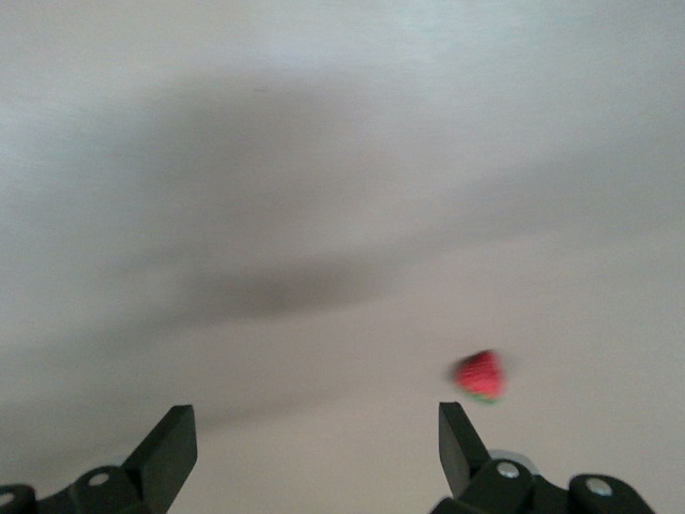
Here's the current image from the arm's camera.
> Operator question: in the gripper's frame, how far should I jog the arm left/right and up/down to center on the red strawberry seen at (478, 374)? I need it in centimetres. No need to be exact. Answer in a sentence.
The sideways and vertical offset from the gripper's axis to the red strawberry seen at (478, 374) is 11 cm to the right and 5 cm down.
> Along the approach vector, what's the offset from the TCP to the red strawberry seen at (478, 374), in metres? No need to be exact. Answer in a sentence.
Only counting the approach direction, the red strawberry seen at (478, 374) is forward of the fingertip plane by 0.15 m.
